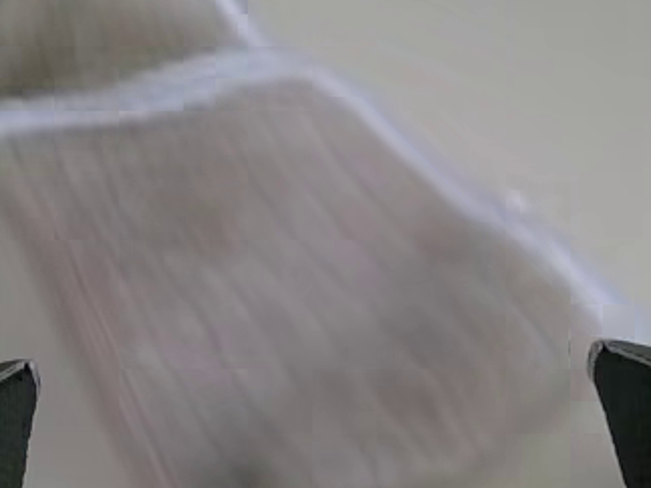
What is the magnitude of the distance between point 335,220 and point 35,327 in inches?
3.55

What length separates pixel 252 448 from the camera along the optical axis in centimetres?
18.0

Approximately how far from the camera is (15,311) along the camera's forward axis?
0.673 feet

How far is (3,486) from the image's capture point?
84 mm

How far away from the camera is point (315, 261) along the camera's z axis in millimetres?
225

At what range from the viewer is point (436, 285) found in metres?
0.221

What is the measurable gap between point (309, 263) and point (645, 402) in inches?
5.41

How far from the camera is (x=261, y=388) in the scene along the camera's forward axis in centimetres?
19.2

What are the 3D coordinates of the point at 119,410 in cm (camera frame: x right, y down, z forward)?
(-4.9, 4.0, 18.4)

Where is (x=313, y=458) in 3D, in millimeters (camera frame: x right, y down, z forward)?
(-3, 49, 180)

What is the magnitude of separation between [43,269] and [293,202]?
7.5cm

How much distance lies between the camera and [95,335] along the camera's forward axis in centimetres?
20.1

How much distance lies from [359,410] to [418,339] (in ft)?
0.090

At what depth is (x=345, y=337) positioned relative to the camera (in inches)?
8.10

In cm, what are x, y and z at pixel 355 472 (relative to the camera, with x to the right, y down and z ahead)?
(0.7, 5.2, 17.9)

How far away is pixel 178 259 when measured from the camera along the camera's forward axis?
0.725 ft
